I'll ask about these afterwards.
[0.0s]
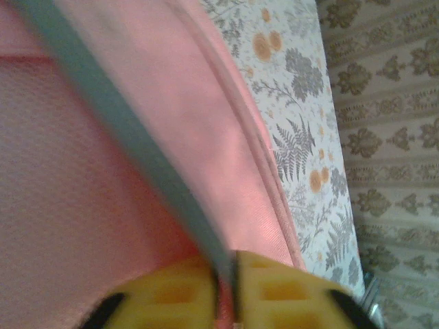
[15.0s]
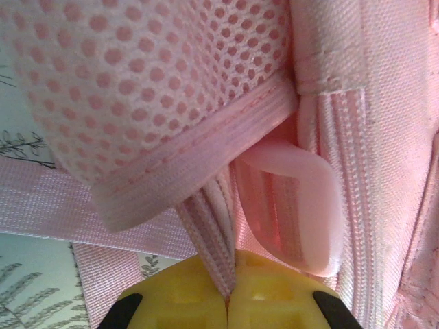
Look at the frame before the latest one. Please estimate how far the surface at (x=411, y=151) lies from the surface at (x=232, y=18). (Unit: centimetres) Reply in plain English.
44.5 cm or so.
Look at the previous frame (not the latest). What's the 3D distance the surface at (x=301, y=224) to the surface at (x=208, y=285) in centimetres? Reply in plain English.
Roughly 38.3 cm in a straight line.
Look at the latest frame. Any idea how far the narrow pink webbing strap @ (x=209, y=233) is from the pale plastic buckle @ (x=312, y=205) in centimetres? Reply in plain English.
Roughly 2.9 cm in a straight line.
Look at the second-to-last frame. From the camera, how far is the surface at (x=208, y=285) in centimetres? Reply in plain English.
Estimated at 7.1 cm.
